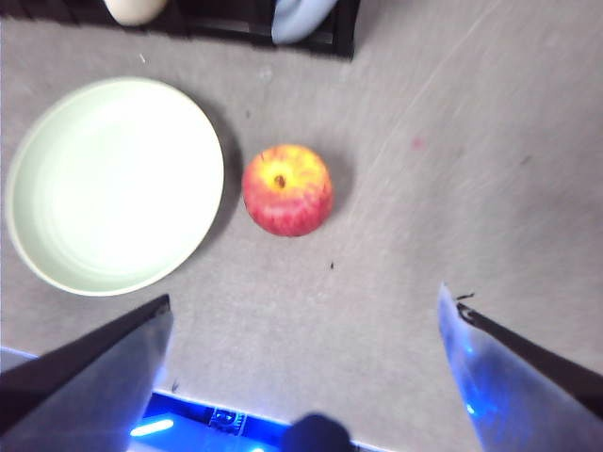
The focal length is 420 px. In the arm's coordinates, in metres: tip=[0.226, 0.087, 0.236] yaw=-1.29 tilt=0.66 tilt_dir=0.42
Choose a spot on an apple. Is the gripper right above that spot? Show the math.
Apple: pixel (287, 188)
Going straight down, the gripper lands at: (336, 333)
Error right in the image ~ -0.033 m
Error up in the image ~ 0.101 m
Image right, in the arm's axes = (cos(yaw), sin(yaw)) = (cos(-1.29), sin(-1.29)) = (0.277, -0.961)
Image up, in the arm's axes = (-sin(yaw), cos(yaw)) = (0.961, 0.277)
Move = error right * image right + error up * image up = -0.033 * (0.277, -0.961) + 0.101 * (0.961, 0.277) = (0.088, 0.060) m
New position = tip + move = (0.226, 0.087) + (0.088, 0.060) = (0.314, 0.147) m
Distance to move = sqrt(0.088**2 + 0.060**2) = 0.107 m
Lined up (within 0.02 m)? 0.107 >= 0.02, so no
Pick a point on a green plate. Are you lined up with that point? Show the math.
Green plate: pixel (114, 185)
Going straight down, the gripper lands at: (336, 333)
Error right in the image ~ -0.206 m
Error up in the image ~ 0.133 m
Image right, in the arm's axes = (cos(yaw), sin(yaw)) = (cos(-1.29), sin(-1.29)) = (0.277, -0.961)
Image up, in the arm's axes = (-sin(yaw), cos(yaw)) = (0.961, 0.277)
Move = error right * image right + error up * image up = -0.206 * (0.277, -0.961) + 0.133 * (0.961, 0.277) = (0.071, 0.235) m
New position = tip + move = (0.226, 0.087) + (0.071, 0.235) = (0.297, 0.322) m
Distance to move = sqrt(0.071**2 + 0.235**2) = 0.245 m
Lined up (within 0.02 m)? 0.245 >= 0.02, so no
